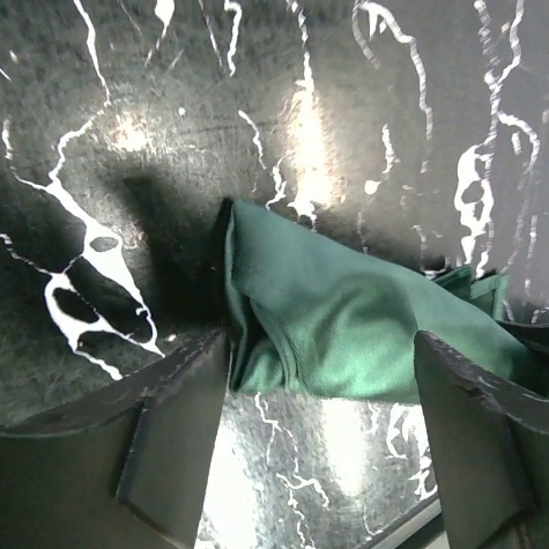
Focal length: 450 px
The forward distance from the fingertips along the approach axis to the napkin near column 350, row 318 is 10 mm.
